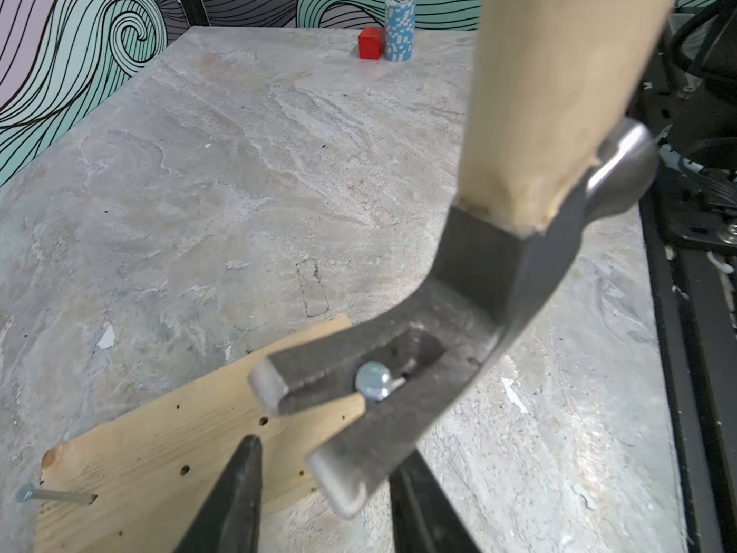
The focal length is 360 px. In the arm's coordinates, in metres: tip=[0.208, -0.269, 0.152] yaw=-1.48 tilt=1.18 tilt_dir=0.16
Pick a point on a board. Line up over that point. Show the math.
Board: pixel (164, 446)
Where the gripper would land: (369, 508)
Offset right in the picture ≈ -0.116 m
Offset up in the picture ≈ 0.027 m
Picture right, in the arm's axes = (cos(yaw), sin(yaw)) = (cos(-1.48), sin(-1.48)) = (0.091, -0.996)
Picture up, in the arm's axes = (-sin(yaw), cos(yaw)) = (0.996, 0.091)
Move = offset right × picture right + offset up × picture up = -0.116 × (0.091, -0.996) + 0.027 × (0.996, 0.091) = (0.016, 0.118) m
Target = tip + move = (0.208, -0.269) + (0.016, 0.118) = (0.224, -0.151) m
Length of the move = √(0.016² + 0.118²) = 0.119 m
Lined up already (within 0.02 m)? 0.119 ≥ 0.02, so no
